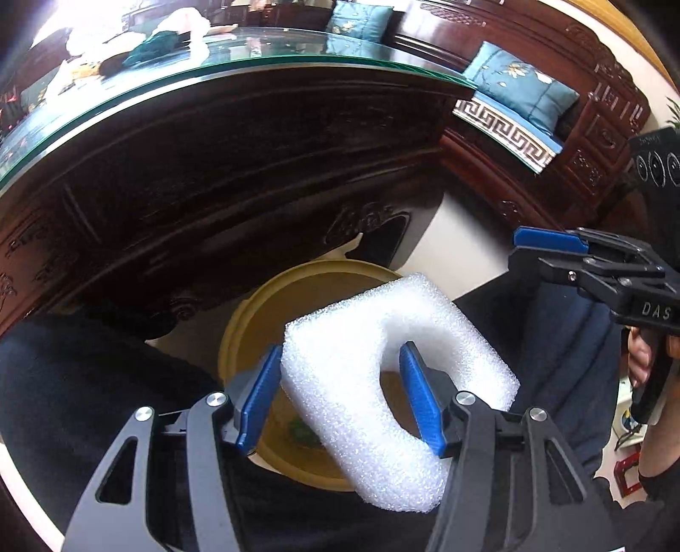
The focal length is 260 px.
Quick one: depth of the spot at column 327, row 193?
a: 15.6 centimetres b: 8.2 centimetres c: 29.5 centimetres d: 55.9 centimetres
Answer: c
What is the distance between the camera and the spot at column 141, row 293?
a: 20.9 centimetres b: 13.1 centimetres c: 33.2 centimetres d: 52.7 centimetres
Answer: a
In this picture, how far from the camera is the spot at column 190, row 184?
a: 18.2 centimetres b: 4.6 centimetres c: 36.2 centimetres d: 9.1 centimetres
Answer: a
Say whether the spot at column 454, row 433 is located less than 10 centimetres from the camera that shot this.
a: No b: Yes
Answer: b
I want to know how far the spot at column 314, row 141 is from the camera.
a: 12.7 centimetres b: 23.2 centimetres
Answer: b
Depth reading at the spot at column 263, row 370?
a: 17.9 centimetres b: 8.9 centimetres
Answer: b
From the camera, how far is the spot at column 356, row 445?
a: 10.9 centimetres b: 7.1 centimetres
Answer: b
